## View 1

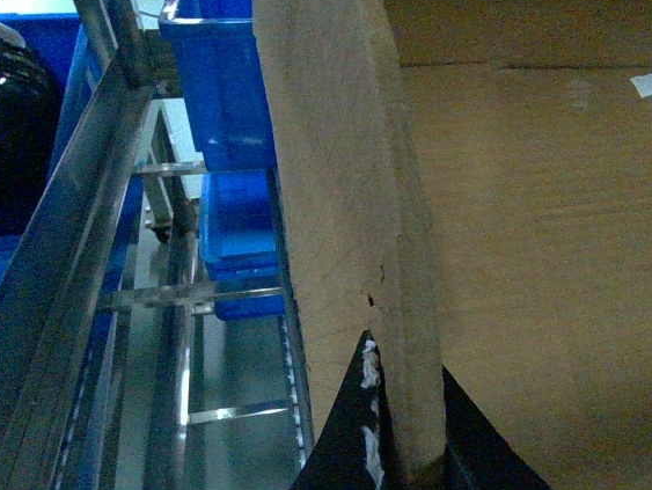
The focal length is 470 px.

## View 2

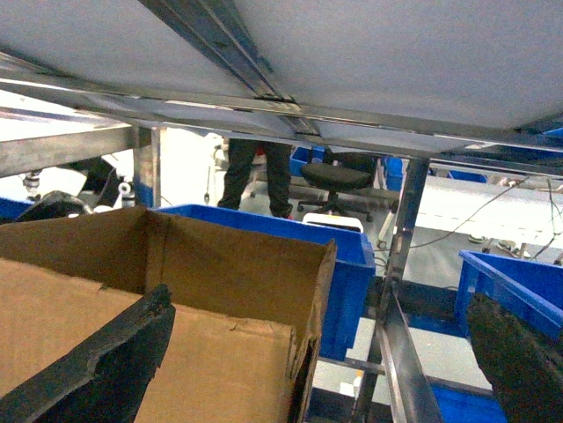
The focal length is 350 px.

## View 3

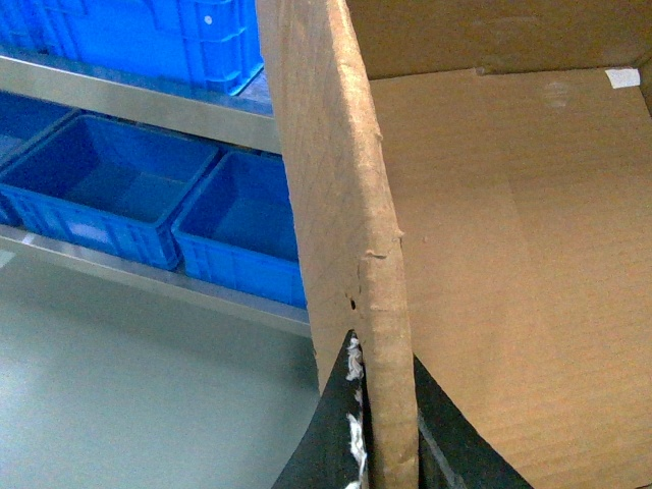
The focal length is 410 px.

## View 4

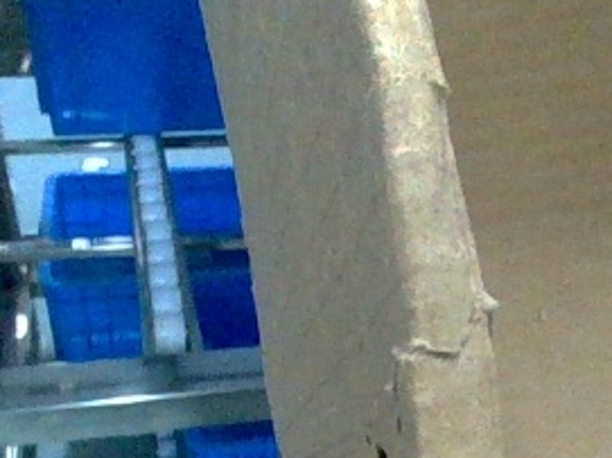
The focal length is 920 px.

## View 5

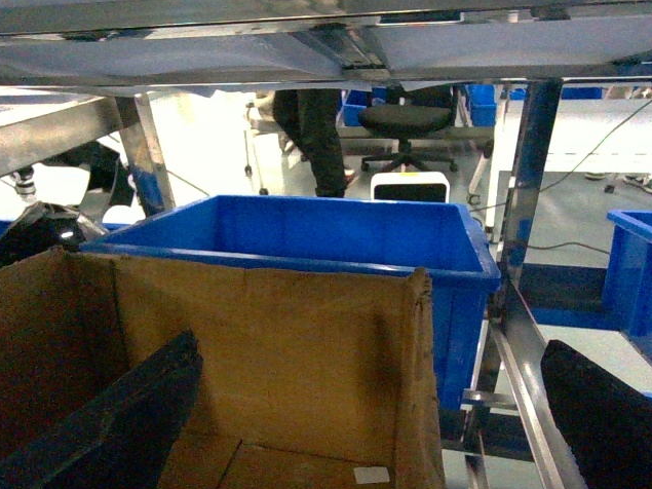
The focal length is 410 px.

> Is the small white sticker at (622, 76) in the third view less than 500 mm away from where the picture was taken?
yes
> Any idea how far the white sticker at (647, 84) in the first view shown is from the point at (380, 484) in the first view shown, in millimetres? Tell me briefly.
approx 385 mm
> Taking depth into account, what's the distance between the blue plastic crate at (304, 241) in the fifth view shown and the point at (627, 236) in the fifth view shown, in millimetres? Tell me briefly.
534 mm
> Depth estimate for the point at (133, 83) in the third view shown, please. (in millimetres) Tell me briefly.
600 mm from the camera.
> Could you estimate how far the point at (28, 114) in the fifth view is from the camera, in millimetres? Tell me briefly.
594 mm or so.
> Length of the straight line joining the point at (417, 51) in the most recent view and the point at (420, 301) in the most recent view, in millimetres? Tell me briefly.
roughly 172 mm
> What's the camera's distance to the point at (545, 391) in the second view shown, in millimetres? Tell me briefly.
70 mm from the camera.
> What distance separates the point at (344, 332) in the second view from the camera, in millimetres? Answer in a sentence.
I'd estimate 586 mm.
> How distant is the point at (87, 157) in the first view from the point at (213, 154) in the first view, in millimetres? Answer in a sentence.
It comes to 146 mm.
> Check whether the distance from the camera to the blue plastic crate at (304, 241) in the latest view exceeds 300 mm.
yes
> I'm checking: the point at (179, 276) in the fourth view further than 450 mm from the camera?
yes
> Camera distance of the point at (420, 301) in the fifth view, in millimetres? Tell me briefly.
Depth: 259 mm.
